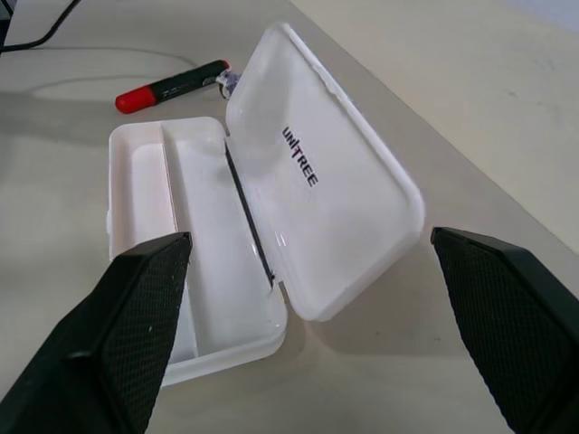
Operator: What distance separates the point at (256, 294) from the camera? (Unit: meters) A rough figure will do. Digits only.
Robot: 0.21
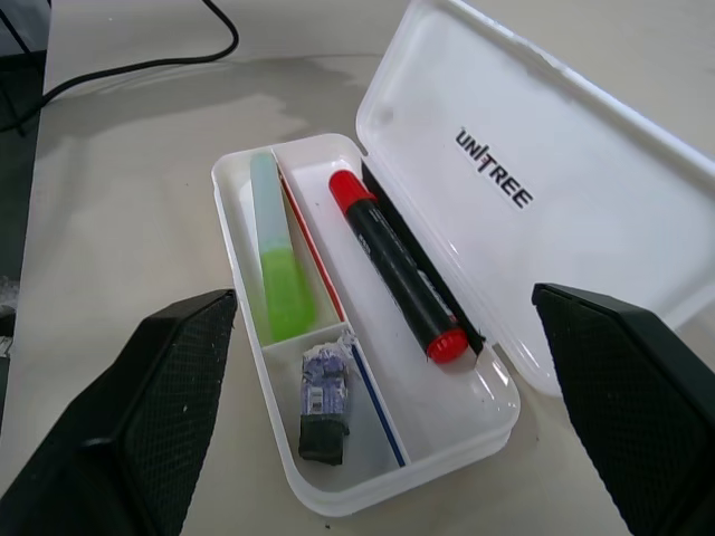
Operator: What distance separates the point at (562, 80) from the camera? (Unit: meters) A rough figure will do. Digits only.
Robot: 0.16
